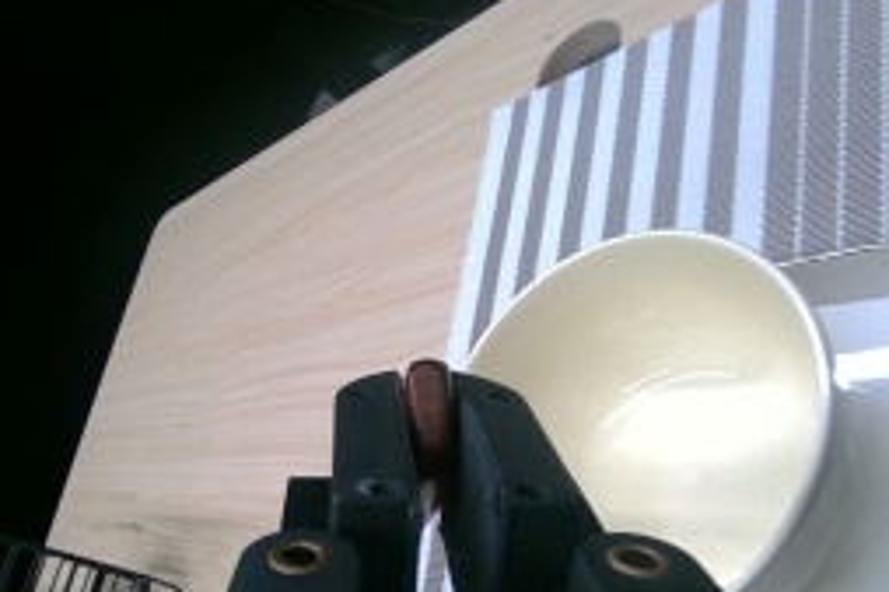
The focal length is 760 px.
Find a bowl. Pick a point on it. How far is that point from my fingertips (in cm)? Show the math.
Where the fingertips would meet: pixel (405, 422), depth ≈ 11.2 cm
Bowl: pixel (659, 348), depth ≈ 25.1 cm
Ahead = object depth - fingertip depth = 25.1 - 11.2 = 13.9 cm
Right of the fingertips ≈ 9.5 cm
Down from the fingertips ≈ -1.6 cm
Straight-line distance = √(ahead² + right² + down²) = √(13.9² + 9.5² + (-1.6)²) = 16.9 cm
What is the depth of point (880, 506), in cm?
21.0
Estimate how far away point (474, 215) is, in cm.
40.5
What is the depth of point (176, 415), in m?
0.61
